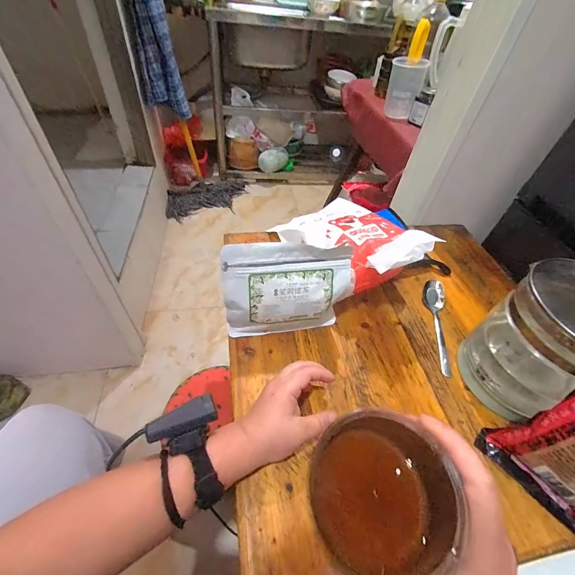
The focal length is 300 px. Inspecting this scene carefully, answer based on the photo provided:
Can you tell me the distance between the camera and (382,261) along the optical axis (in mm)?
409

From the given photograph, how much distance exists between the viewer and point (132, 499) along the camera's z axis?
257mm

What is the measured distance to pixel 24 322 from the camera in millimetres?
930

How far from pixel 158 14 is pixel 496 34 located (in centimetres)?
117.4

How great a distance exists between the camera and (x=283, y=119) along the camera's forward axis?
1679mm

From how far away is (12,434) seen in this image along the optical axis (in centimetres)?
41.0

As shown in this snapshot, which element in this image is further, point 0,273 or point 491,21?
point 0,273

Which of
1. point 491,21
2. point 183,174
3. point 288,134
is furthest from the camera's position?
point 288,134

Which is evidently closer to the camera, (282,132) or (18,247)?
(18,247)

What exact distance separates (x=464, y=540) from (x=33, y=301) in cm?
119.3

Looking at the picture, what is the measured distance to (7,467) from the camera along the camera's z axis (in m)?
0.40

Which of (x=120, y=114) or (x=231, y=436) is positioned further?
(x=120, y=114)

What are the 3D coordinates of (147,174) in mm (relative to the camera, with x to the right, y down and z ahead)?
(-617, -500, 1304)

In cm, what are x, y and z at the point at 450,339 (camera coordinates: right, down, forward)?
(27.3, 8.7, 49.6)

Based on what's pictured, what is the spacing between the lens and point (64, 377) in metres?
0.92

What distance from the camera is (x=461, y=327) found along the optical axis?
51.1 centimetres

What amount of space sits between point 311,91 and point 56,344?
172.0cm

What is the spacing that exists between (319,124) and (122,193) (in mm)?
1200

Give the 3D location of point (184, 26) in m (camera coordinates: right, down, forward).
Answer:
(-0.429, -1.086, 1.233)

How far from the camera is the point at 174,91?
4.190 ft

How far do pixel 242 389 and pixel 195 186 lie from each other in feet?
4.77

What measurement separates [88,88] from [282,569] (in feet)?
6.27

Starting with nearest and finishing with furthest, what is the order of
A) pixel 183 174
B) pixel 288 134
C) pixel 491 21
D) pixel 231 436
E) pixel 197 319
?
pixel 231 436
pixel 491 21
pixel 197 319
pixel 183 174
pixel 288 134
